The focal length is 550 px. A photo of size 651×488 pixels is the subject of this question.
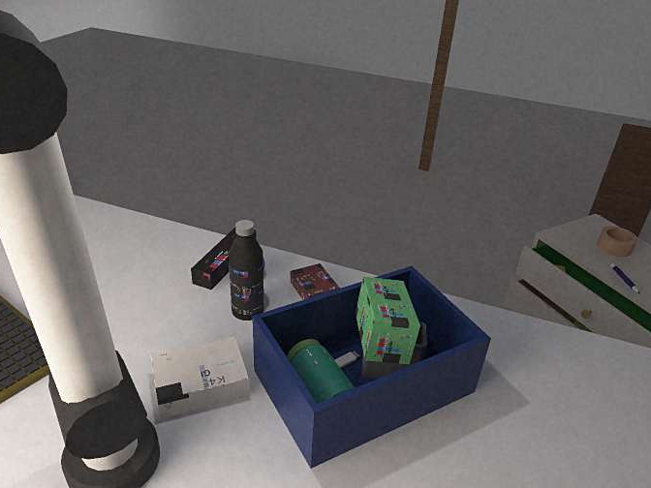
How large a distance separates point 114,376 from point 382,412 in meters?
0.36

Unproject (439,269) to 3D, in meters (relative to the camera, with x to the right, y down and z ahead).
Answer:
(0.576, 0.129, 2.754)

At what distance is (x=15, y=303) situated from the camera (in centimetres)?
100.3

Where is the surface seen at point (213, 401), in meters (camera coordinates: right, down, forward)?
(-0.169, 0.239, 0.831)

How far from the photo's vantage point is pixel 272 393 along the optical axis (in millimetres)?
834

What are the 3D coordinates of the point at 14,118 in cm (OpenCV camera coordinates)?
(-24.0, -9.7, 42.5)

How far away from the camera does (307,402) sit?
2.301 ft

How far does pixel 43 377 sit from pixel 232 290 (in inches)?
12.75

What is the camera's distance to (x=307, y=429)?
0.73m

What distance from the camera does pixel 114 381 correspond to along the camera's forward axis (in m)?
0.64

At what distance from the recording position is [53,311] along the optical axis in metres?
0.55

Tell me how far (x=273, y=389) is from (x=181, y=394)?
0.13 metres

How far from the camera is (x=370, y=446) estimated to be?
79.0cm

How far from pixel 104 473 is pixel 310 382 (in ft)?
0.97

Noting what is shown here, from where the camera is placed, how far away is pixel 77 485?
2.252ft

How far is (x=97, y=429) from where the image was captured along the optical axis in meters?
0.64
